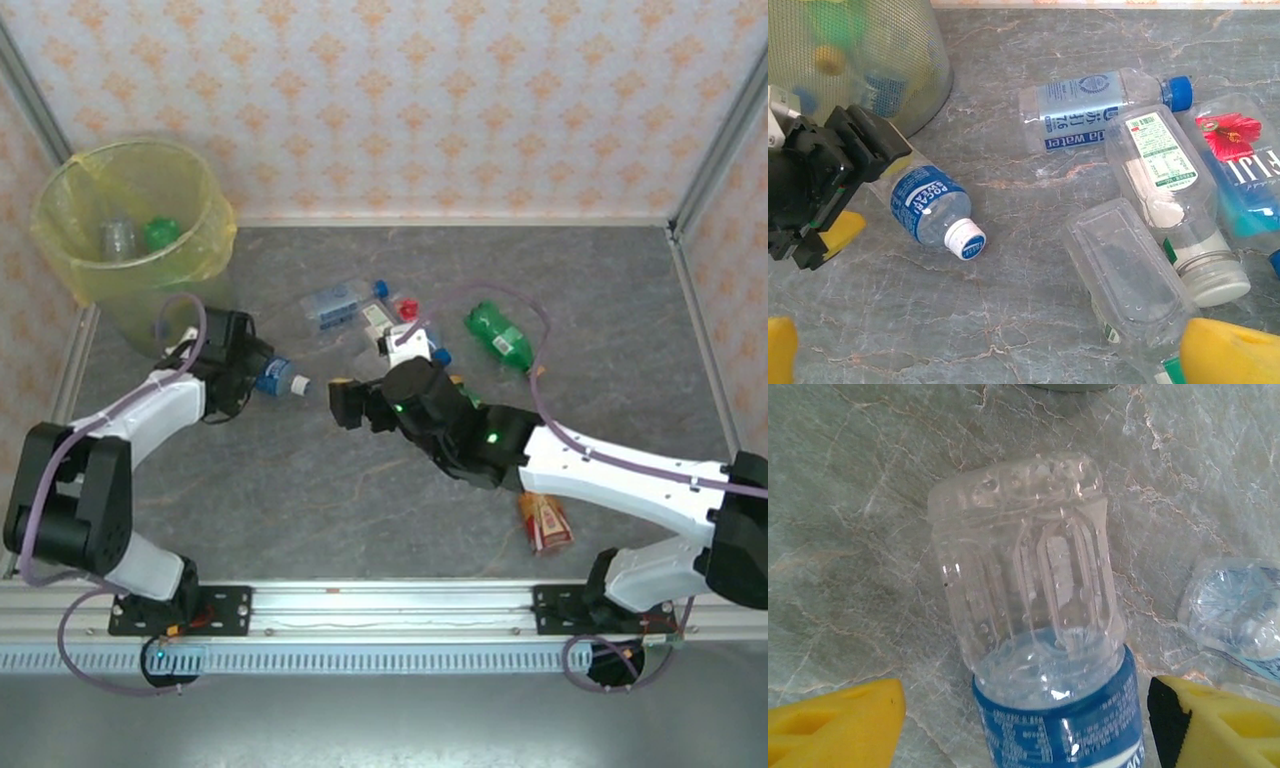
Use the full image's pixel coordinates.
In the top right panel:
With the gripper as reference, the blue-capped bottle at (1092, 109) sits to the right.
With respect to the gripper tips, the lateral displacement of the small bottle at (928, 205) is five centimetres left.
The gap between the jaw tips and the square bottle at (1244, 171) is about twenty-seven centimetres.
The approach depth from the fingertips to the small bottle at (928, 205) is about twenty-two centimetres.
